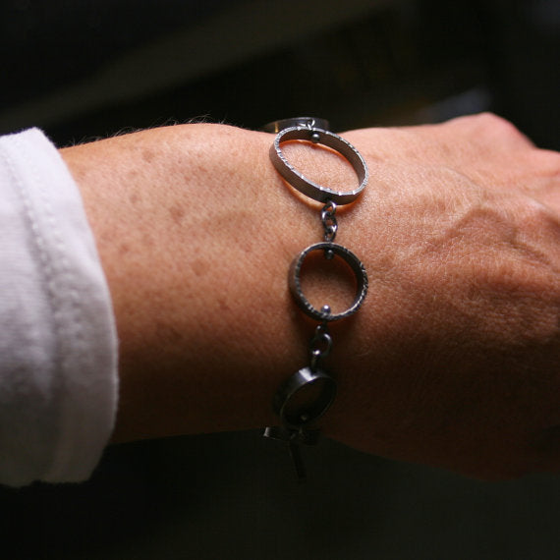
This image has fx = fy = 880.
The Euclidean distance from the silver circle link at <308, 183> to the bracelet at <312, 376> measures 3.7 cm.
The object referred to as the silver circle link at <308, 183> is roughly 2.0 cm long.
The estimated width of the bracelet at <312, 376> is 1.5 cm.
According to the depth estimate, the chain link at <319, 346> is 16.6 cm from the camera.
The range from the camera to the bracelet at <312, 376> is 16.2 cm.
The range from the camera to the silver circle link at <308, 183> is 16.9 cm.
